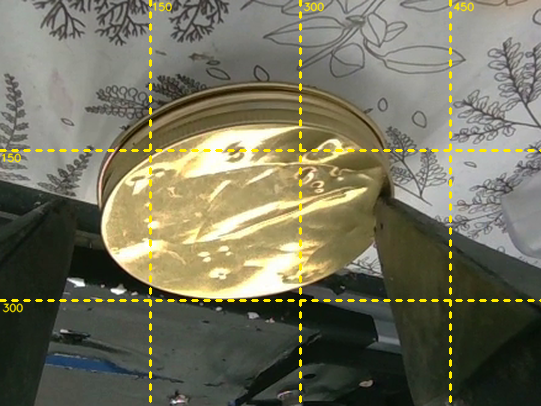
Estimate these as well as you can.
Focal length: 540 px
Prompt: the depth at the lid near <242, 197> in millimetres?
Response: 136

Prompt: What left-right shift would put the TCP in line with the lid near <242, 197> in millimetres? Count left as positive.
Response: -5

